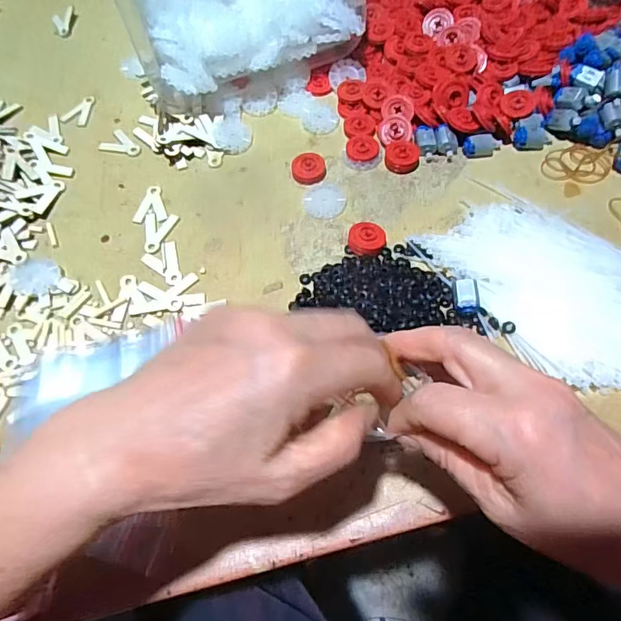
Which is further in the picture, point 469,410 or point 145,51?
point 145,51

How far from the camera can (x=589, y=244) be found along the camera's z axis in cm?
39.7

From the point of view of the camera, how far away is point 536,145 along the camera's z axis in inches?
18.02

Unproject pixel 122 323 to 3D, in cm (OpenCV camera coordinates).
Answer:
(-15.7, 1.1, 39.4)

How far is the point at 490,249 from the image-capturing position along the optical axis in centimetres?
39.9

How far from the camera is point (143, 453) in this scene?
17.6 cm

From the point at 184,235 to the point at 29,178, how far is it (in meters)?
0.172

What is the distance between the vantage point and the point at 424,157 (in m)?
0.459

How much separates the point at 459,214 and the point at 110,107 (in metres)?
0.392

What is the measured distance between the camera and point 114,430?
181 millimetres

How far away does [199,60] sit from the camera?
0.449m

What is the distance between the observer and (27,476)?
7.27 inches

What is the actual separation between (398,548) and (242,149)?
81.5 centimetres

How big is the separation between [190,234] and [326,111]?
197mm

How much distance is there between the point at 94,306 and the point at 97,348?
43 millimetres

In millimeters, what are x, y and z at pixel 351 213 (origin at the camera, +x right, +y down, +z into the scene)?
(39, -90, 436)

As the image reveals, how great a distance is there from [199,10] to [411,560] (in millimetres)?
959

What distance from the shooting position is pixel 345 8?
0.473m

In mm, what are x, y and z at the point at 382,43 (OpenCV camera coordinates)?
(79, -295, 517)

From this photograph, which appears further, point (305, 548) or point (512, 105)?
point (512, 105)

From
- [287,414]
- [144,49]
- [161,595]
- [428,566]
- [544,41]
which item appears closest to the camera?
[287,414]

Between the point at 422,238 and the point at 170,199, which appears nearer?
the point at 422,238

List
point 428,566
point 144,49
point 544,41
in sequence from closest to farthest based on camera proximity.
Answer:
point 144,49 < point 544,41 < point 428,566
